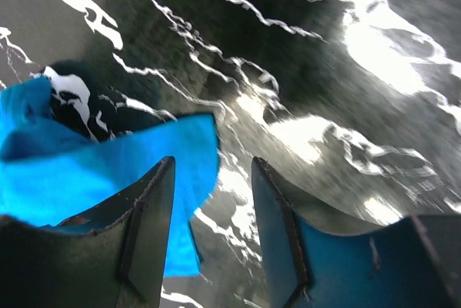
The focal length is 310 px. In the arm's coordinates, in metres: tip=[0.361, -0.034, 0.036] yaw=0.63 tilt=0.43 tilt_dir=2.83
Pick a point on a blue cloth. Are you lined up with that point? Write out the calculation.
Blue cloth: at (44, 173)
Where the gripper would land: (225, 135)
Offset right in the picture ~ -0.082 m
Offset up in the picture ~ -0.005 m
Picture right, in the arm's axes = (cos(yaw), sin(yaw)) = (cos(0.63), sin(0.63)) = (0.808, 0.589)
Picture up, in the arm's axes = (-sin(yaw), cos(yaw)) = (-0.589, 0.808)
Move = offset right * picture right + offset up * picture up = -0.082 * (0.808, 0.589) + (-0.005) * (-0.589, 0.808) = (-0.063, -0.052) m
New position = tip + move = (0.361, -0.034) + (-0.063, -0.052) = (0.298, -0.086) m
Length of the move = sqrt((-0.063)**2 + (-0.052)**2) = 0.082 m
Lined up (within 0.02 m)? 0.082 >= 0.02, so no
